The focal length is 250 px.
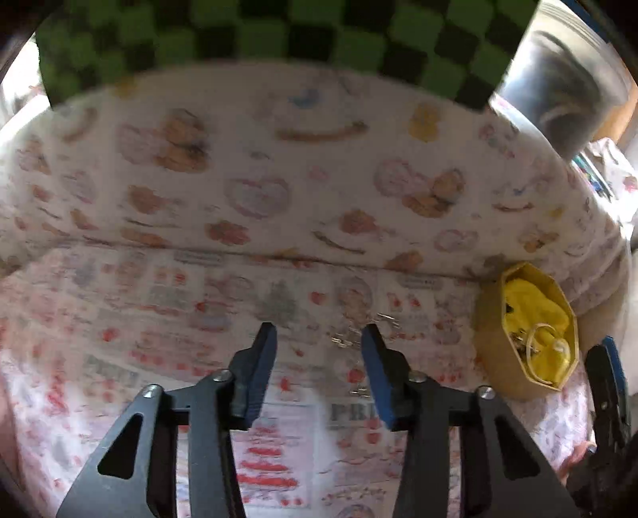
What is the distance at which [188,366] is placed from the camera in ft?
0.416

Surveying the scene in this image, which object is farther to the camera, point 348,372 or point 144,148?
point 348,372

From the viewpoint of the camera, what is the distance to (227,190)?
118mm

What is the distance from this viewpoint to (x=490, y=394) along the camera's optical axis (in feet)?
0.199

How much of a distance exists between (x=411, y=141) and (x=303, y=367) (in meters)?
0.137

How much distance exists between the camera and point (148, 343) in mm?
126

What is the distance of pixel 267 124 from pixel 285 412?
150 millimetres

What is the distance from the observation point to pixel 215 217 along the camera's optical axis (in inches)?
5.38

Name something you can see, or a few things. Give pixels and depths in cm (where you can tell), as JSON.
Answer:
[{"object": "cloth", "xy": [199, 319], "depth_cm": 14.4}, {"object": "silver chain", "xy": [351, 337]}]

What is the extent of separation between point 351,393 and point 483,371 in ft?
0.384

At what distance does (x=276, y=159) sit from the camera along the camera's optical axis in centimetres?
10.3

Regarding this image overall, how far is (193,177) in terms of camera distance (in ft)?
0.353

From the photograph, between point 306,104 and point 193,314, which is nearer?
point 306,104

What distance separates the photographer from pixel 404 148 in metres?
0.095

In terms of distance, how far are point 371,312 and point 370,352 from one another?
6.7 cm

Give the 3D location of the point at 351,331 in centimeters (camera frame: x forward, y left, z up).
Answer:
(15.9, -2.3, -4.4)

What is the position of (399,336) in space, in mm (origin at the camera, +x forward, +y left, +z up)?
(162, -58, -50)

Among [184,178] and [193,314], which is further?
[193,314]
